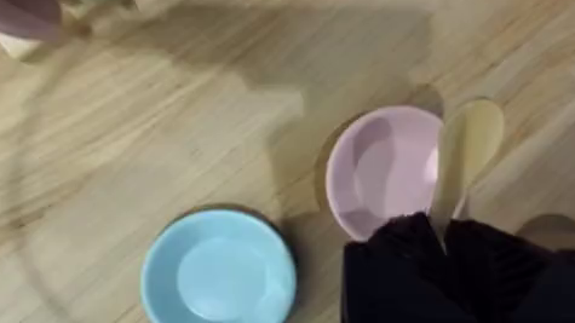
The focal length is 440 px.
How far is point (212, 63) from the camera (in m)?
0.226
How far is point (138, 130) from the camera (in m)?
0.224
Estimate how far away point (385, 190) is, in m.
0.243
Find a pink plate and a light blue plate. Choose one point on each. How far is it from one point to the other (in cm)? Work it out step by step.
Pink plate: pixel (383, 161), depth ≈ 24.0 cm
Light blue plate: pixel (219, 269), depth ≈ 23.6 cm
Offset in the image plane ≈ 10.5 cm
Depth offset = 24.0 − 23.6 = 0.4 cm
Straight-line distance = √(offset in the image plane² + depth offset²) = √(10.5² + 0.4²) = 10.5 cm
